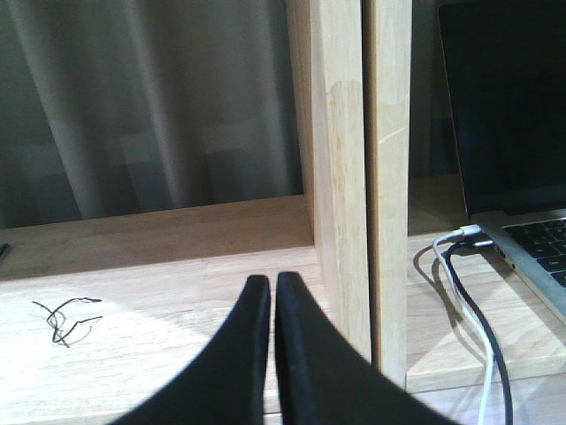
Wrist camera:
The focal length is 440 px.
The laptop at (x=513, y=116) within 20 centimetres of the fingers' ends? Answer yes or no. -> No
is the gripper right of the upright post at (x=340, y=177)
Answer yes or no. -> No
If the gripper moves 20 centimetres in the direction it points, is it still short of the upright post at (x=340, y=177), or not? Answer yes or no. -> No
